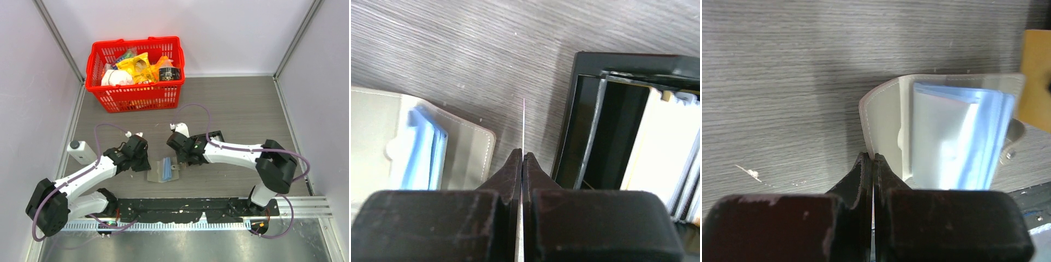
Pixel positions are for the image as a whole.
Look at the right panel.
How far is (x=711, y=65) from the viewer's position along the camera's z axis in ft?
0.415

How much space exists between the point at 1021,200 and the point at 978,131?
23.6cm

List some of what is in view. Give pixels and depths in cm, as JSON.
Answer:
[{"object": "card holder", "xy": [890, 125], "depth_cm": 17.6}]

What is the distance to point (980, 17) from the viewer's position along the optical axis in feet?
0.552

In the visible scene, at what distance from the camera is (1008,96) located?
159 mm

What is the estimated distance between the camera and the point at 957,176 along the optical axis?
0.169m

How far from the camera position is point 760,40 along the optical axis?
129 mm

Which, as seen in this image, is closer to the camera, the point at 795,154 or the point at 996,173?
the point at 795,154

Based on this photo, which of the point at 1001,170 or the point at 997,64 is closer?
the point at 997,64

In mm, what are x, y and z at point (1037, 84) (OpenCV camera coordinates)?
(135, -40, 179)

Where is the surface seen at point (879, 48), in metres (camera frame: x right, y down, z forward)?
(0.002, -0.060, 0.154)

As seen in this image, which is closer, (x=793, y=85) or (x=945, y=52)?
(x=793, y=85)

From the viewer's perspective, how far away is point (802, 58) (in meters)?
0.141

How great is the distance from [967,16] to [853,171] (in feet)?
0.487

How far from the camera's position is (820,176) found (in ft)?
0.612

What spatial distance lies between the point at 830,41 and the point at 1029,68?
167 millimetres

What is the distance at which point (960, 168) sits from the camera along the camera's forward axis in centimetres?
16.8
